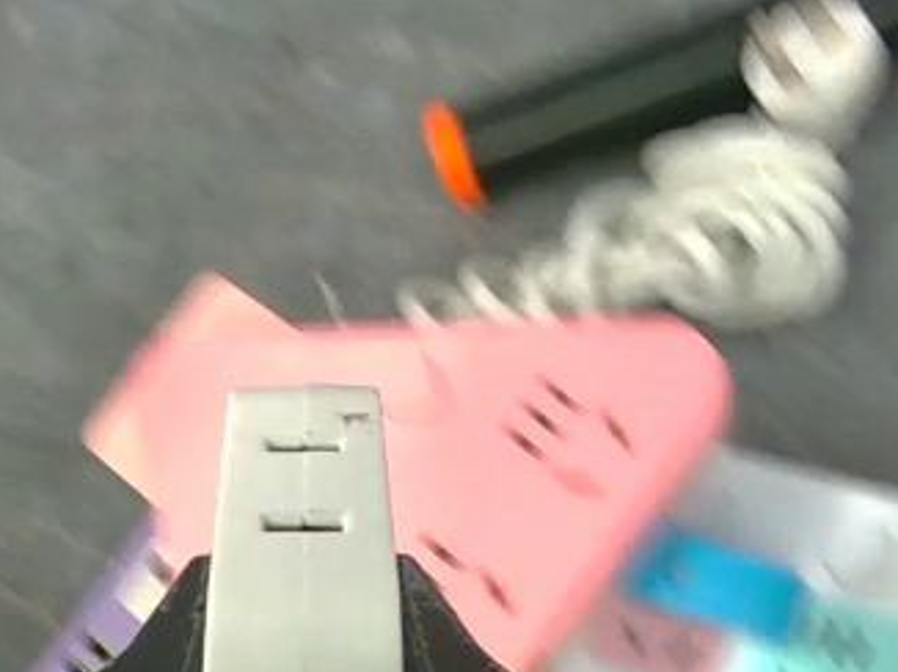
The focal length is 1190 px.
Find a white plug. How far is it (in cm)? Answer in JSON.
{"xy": [816, 59], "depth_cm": 32.8}
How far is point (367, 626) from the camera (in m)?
0.10
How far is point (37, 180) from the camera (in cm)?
48.1
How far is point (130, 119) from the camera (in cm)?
47.3
